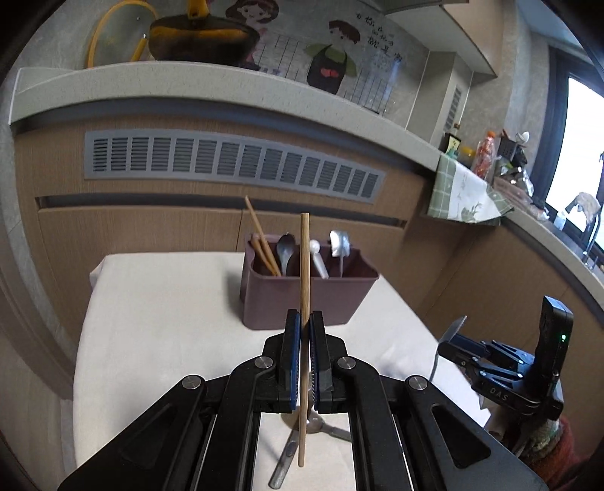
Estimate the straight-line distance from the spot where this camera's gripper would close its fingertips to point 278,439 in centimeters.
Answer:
17.8

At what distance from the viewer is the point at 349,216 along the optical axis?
52.7 cm

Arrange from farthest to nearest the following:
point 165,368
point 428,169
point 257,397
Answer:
point 428,169 → point 165,368 → point 257,397

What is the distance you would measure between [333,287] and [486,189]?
2.591ft

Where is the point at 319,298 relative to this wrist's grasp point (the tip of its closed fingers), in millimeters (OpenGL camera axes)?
(23, -24, -179)

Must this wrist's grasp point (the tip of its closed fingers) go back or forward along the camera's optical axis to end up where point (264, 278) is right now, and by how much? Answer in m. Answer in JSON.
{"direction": "forward", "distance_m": 0.129}

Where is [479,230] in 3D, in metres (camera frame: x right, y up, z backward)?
(0.697, 0.100, -0.721)

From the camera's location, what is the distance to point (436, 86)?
0.810 metres

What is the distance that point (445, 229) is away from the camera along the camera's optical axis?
0.712 m

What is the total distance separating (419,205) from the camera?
0.583m

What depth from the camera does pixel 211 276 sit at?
37.7 cm

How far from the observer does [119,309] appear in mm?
254

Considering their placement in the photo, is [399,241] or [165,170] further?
[399,241]

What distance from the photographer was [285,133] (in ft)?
1.157

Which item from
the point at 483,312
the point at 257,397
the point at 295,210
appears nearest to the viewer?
the point at 257,397

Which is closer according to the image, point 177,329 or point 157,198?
point 177,329

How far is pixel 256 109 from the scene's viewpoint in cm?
31.1

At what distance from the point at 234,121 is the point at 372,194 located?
333 millimetres

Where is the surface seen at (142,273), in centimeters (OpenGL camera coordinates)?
(-27.1, -3.0, -32.5)

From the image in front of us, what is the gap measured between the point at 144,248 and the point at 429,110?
4.288 ft

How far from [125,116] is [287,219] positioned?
0.359 metres

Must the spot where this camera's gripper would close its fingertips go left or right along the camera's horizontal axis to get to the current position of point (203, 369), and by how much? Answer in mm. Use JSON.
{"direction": "left", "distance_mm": 120}

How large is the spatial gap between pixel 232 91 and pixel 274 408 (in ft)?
1.168

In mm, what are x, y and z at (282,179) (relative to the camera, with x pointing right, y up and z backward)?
(-36, 136, -401)

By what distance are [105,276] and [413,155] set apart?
2.150 ft

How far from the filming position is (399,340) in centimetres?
37.2

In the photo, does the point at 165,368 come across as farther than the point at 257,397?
Yes
